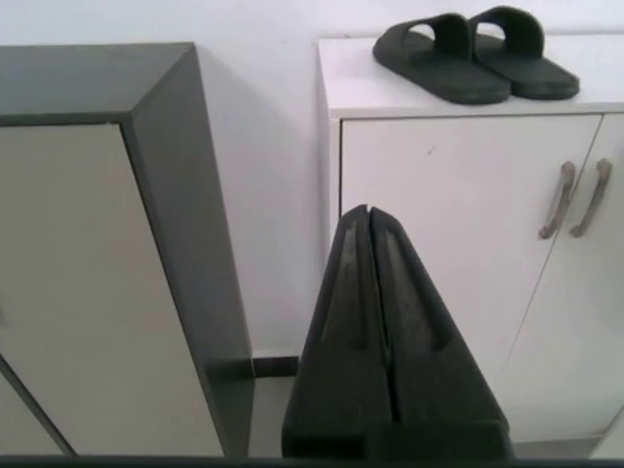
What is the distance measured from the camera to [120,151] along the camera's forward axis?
0.338 metres

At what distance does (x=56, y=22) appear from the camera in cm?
53.8

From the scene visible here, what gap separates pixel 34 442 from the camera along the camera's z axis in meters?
0.568

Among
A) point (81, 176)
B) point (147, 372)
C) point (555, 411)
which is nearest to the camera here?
point (81, 176)

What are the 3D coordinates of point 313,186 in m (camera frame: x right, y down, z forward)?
(0.004, -0.072, 0.652)

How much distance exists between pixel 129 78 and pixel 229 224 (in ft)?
0.987

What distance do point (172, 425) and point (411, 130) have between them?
470mm

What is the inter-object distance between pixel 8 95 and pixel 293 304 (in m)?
0.523

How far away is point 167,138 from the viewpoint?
1.352ft

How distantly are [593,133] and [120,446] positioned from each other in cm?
67.9

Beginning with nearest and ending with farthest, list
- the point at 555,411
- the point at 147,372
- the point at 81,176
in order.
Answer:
the point at 81,176 → the point at 147,372 → the point at 555,411

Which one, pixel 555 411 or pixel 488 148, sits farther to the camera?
pixel 555 411

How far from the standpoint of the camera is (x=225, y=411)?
59.8cm

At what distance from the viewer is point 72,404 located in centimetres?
52.2

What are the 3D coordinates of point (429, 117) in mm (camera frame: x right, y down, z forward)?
(106, -105, 378)

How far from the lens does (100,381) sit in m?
0.496

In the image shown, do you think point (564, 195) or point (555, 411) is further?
point (555, 411)

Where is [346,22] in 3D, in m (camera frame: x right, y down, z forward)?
(0.044, -0.266, 0.535)

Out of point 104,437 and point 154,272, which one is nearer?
point 154,272

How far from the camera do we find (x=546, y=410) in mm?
673

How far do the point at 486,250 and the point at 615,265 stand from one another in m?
0.167

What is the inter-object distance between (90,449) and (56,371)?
0.172m

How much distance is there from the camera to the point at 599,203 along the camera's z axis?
42.7 centimetres
